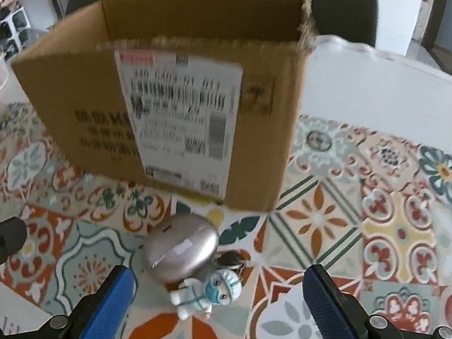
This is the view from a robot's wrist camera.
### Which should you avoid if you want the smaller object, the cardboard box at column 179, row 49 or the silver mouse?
The cardboard box

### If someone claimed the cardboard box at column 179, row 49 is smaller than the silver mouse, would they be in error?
Yes

